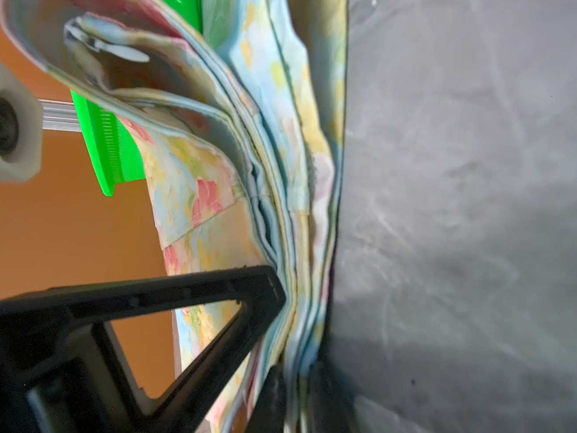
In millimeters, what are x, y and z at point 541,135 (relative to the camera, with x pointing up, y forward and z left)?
(11, 44, -38)

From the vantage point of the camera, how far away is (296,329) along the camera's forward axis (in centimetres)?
9.9

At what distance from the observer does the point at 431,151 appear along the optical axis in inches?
2.38

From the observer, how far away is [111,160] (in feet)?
1.24

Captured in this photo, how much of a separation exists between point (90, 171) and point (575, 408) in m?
0.79

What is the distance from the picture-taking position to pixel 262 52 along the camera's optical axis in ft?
0.29

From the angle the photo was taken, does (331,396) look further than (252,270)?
No

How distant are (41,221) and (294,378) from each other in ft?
2.32

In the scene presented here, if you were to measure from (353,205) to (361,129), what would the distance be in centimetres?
2.0

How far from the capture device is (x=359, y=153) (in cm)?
8.0

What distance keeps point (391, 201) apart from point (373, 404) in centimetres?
5.1

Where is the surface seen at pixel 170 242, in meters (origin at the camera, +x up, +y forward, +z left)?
(-0.013, 0.169, 0.066)

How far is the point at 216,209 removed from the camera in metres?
0.13

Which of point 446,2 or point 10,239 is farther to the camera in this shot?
point 10,239

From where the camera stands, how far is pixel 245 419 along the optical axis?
115 mm

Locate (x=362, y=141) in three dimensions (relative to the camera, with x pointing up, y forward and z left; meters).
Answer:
(0.019, 0.079, -0.020)

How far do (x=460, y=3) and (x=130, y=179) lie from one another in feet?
1.60

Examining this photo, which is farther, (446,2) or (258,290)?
(258,290)

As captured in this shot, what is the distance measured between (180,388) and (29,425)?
0.124 ft

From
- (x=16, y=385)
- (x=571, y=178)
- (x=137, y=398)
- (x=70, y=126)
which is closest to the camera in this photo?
(x=571, y=178)

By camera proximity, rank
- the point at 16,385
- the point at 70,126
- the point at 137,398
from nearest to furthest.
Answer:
the point at 16,385 → the point at 137,398 → the point at 70,126

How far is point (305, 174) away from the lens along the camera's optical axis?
8.9 cm

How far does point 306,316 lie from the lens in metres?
0.10
